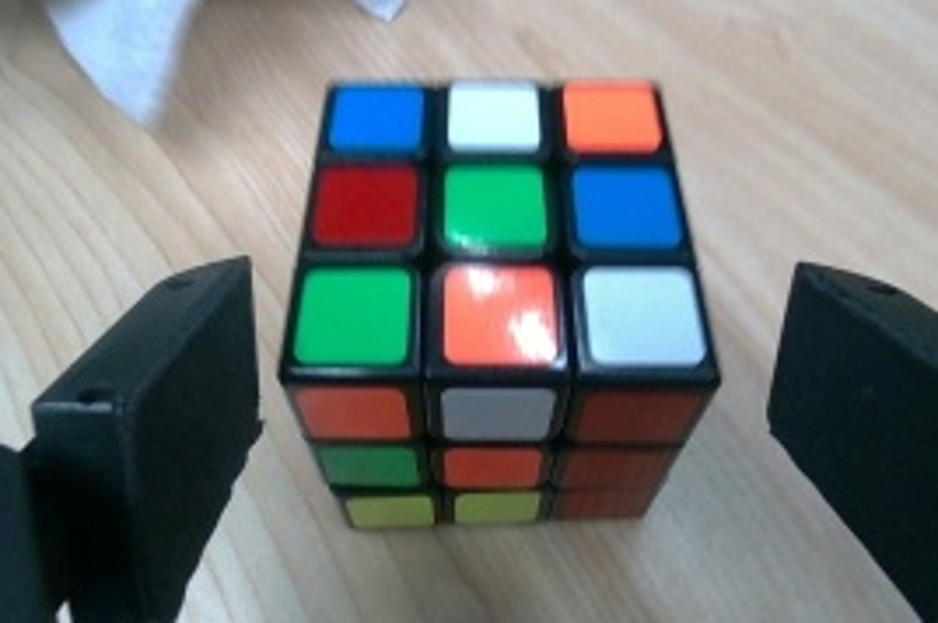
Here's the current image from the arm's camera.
Question: How wide do my fingers need to spread to hold the scrambled colour cube?
Answer: About 0.052m across.

Question: Guess the length of the scrambled colour cube.
Answer: Somewhere around 0.076m.

Question: Compute the depth of the scrambled colour cube in camera coordinates.
Answer: It's about 0.104m away.

